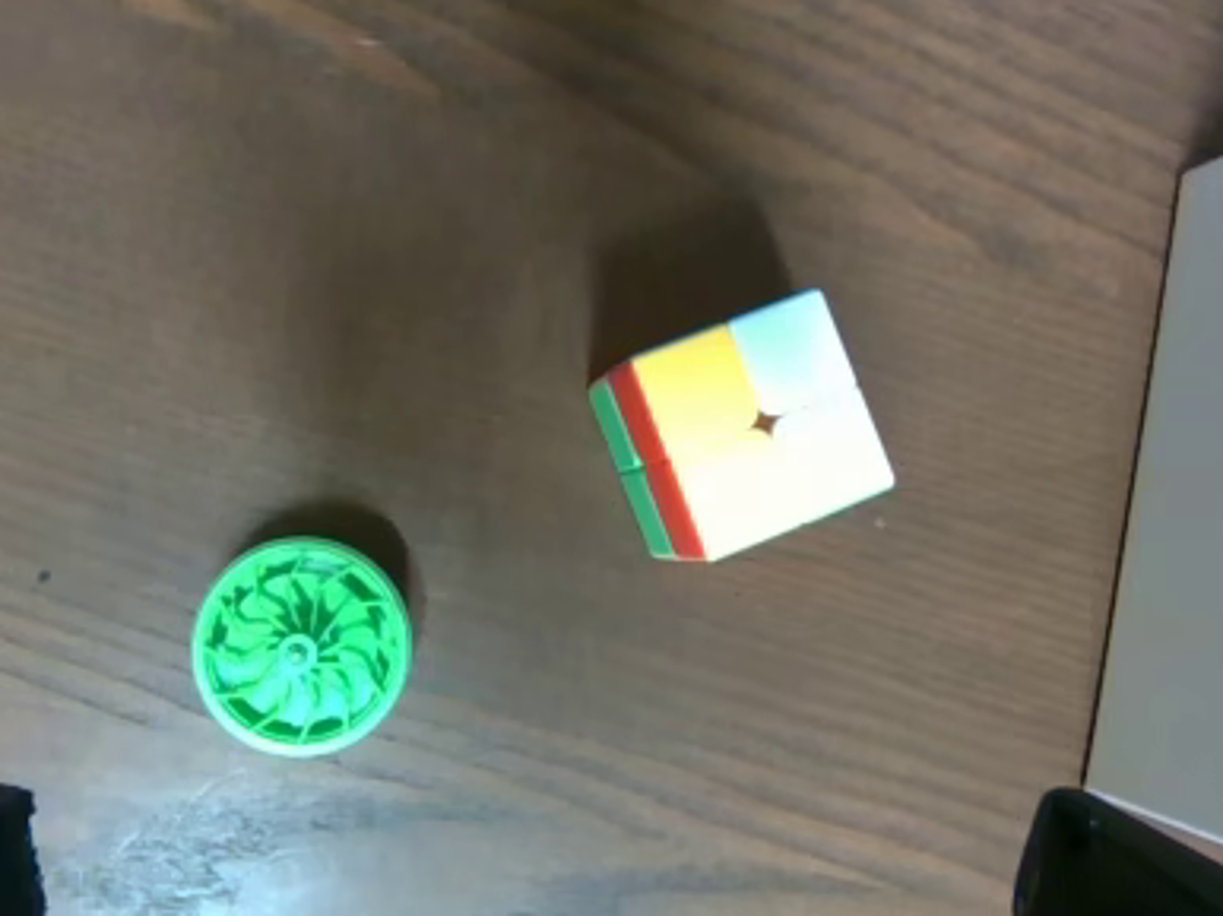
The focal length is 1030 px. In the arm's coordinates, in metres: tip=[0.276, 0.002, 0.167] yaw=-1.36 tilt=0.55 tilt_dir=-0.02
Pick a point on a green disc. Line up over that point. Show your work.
Green disc: pixel (302, 645)
Where the gripper would land: (413, 660)
Gap right in the image ≈ -0.027 m
Gap up in the image ≈ 0.007 m
Image right, in the arm's axes = (cos(yaw), sin(yaw)) = (cos(-1.36), sin(-1.36)) = (0.209, -0.978)
Image up, in the arm's axes = (-sin(yaw), cos(yaw)) = (0.978, 0.209)
Move = gap right × image right + gap up × image up = -0.027 × (0.209, -0.978) + 0.007 × (0.978, 0.209) = (0.001, 0.028) m
Goal = tip + move = (0.276, 0.002) + (0.001, 0.028) = (0.277, 0.030) m
Distance to move = √(0.001² + 0.028²) = 0.028 m
Lined up before the move (within 0.02 m)? 0.028 ≥ 0.02, so no
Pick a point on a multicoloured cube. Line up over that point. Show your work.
Multicoloured cube: pixel (746, 423)
Where the gripper would land: (413, 660)
Gap right in the image ≈ 0.071 m
Gap up in the image ≈ 0.058 m
Image right, in the arm's axes = (cos(yaw), sin(yaw)) = (cos(-1.36), sin(-1.36)) = (0.209, -0.978)
Image up, in the arm's axes = (-sin(yaw), cos(yaw)) = (0.978, 0.209)
Move = gap right × image right + gap up × image up = 0.071 × (0.209, -0.978) + 0.058 × (0.978, 0.209) = (0.072, -0.057) m
Goal = tip + move = (0.276, 0.002) + (0.072, -0.057) = (0.348, -0.055) m
Distance to move = √(0.072² + (-0.057)²) = 0.092 m
Lined up before the move (within 0.02 m)? 0.092 ≥ 0.02, so no
